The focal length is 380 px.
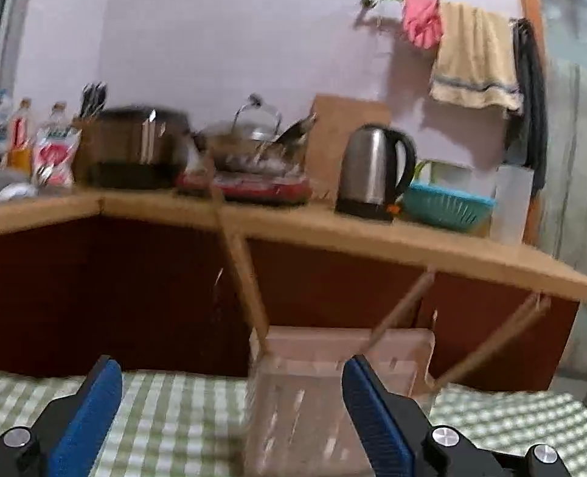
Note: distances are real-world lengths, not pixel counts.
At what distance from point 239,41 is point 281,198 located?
2.421ft

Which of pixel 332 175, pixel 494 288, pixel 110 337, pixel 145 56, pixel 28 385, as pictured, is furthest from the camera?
pixel 145 56

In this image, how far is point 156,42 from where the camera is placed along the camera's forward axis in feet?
4.206

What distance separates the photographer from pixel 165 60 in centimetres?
128.5

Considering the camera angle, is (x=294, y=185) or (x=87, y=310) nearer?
(x=87, y=310)

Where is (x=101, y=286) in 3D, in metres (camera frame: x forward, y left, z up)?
(0.825, 0.466, -0.113)

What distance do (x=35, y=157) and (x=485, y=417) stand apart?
1220mm

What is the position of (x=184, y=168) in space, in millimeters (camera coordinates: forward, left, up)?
(1031, 308, 205)

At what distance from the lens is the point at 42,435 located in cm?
6.5

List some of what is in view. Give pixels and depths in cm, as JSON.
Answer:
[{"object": "stove", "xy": [244, 185], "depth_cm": 84.0}]

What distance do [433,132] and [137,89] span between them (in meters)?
1.111

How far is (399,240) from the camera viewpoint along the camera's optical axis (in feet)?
2.205

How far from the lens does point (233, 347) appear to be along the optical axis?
0.770 metres

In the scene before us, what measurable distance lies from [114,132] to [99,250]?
0.311m

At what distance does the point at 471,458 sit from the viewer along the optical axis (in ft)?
0.225

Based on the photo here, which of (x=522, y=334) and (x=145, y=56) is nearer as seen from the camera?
(x=522, y=334)

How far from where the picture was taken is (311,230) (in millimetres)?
688

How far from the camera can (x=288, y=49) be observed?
1.192 m
